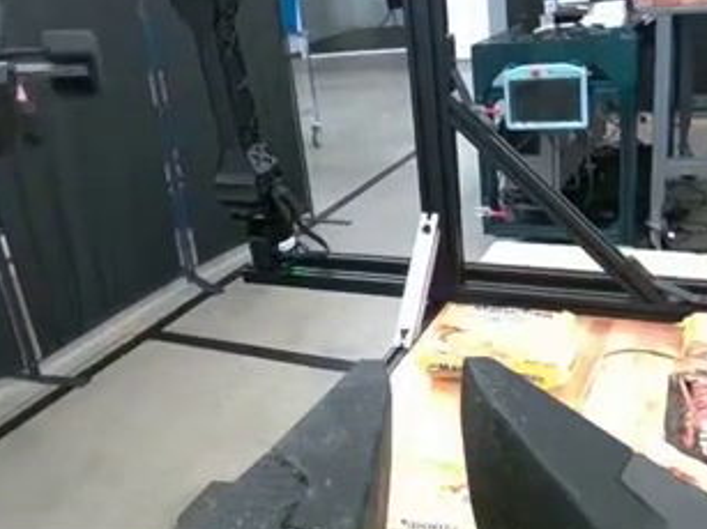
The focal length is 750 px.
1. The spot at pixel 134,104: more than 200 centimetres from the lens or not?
yes
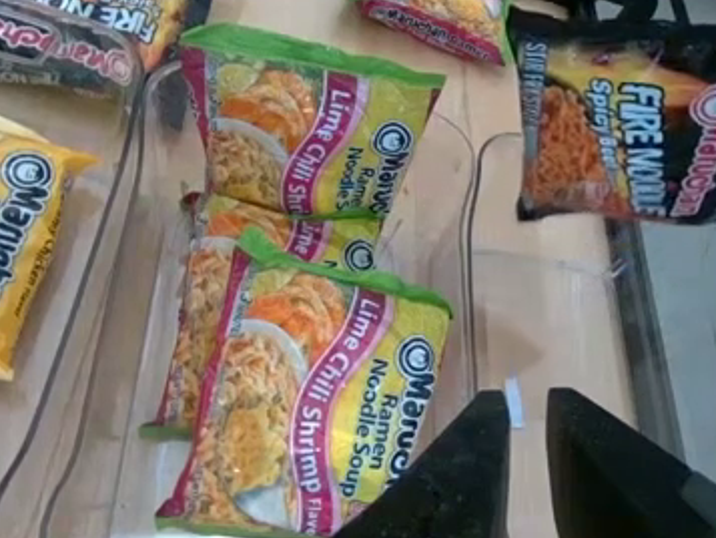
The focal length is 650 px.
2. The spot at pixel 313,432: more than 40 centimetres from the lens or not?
no
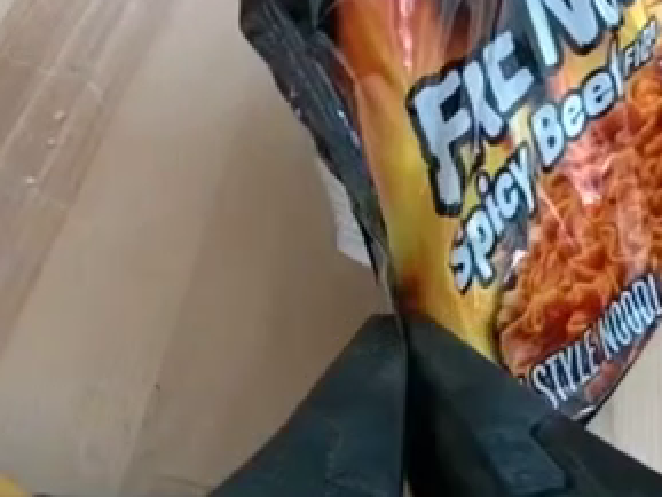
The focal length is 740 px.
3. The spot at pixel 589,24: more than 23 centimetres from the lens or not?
no
